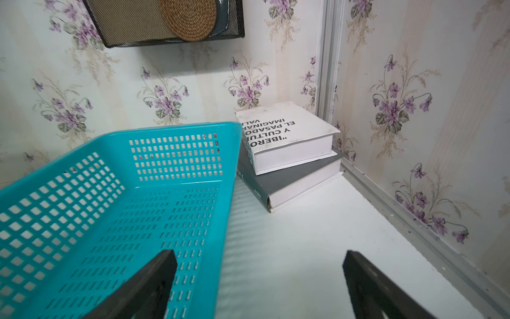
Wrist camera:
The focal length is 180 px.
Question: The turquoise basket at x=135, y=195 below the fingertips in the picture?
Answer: No.

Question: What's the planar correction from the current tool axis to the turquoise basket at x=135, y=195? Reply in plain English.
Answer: The in-plane displacement from the gripper axis to the turquoise basket at x=135, y=195 amounts to 234 mm to the left and 123 mm down.

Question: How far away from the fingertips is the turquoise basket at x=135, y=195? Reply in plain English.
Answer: Right now, the turquoise basket is 338 mm from the gripper tips.

